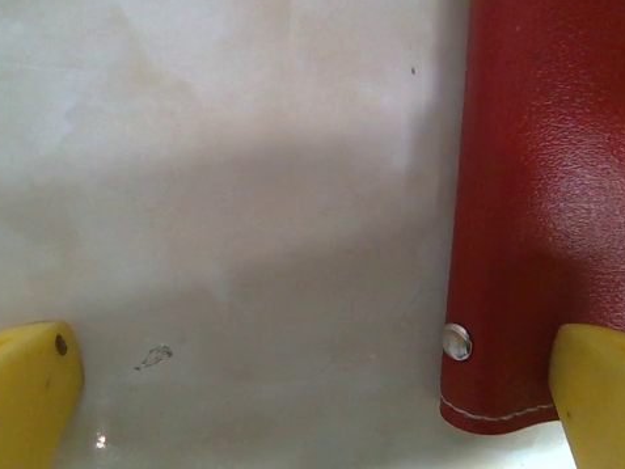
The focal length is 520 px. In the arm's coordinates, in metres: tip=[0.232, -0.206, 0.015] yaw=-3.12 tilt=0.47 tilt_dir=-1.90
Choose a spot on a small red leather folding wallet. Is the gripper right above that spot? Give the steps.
Small red leather folding wallet: at (595, 219)
Where the gripper would land: (308, 337)
Error right in the image ~ 0.048 m
Error up in the image ~ 0.024 m
Image right, in the arm's axes = (cos(yaw), sin(yaw)) = (cos(-3.12), sin(-3.12)) = (-1.000, -0.022)
Image up, in the arm's axes = (-sin(yaw), cos(yaw)) = (0.022, -1.000)
Move = error right * image right + error up * image up = 0.048 * (-1.000, -0.022) + 0.024 * (0.022, -1.000) = (-0.047, -0.025) m
New position = tip + move = (0.232, -0.206) + (-0.047, -0.025) = (0.185, -0.231) m
Length of the move = sqrt((-0.047)**2 + (-0.025)**2) = 0.053 m
Lined up (within 0.02 m)? 0.053 >= 0.02, so no
